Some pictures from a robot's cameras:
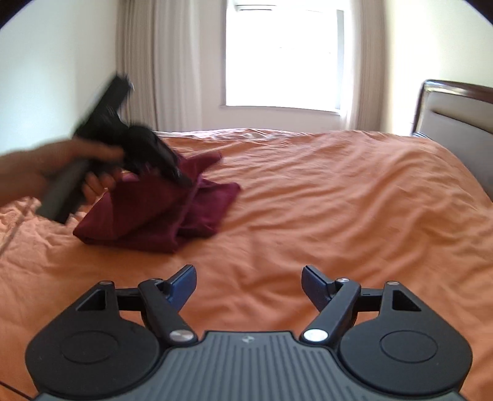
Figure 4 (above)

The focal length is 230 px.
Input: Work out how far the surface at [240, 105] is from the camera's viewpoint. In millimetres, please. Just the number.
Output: 2442
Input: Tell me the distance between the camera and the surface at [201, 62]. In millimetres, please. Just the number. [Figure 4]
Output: 2184
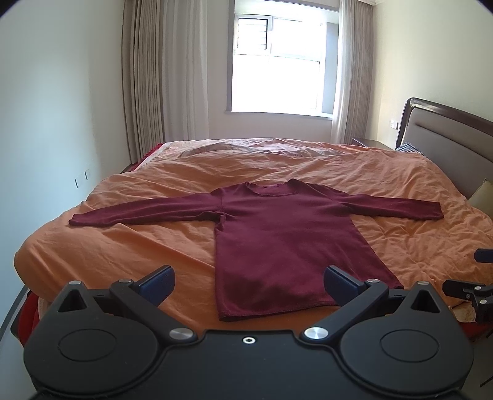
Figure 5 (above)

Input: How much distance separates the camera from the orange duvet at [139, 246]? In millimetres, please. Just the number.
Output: 458
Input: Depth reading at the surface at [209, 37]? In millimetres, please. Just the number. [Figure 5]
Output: 2184
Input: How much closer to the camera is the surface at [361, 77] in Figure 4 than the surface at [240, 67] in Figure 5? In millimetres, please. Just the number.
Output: 797
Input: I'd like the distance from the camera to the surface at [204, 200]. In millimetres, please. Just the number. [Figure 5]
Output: 701
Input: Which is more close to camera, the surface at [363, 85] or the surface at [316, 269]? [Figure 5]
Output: surface at [316, 269]
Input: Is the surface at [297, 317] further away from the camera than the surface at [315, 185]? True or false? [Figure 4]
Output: false
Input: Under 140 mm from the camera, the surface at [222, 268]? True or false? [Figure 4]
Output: false
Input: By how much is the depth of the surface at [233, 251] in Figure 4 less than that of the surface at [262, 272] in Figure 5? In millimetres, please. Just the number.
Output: 135
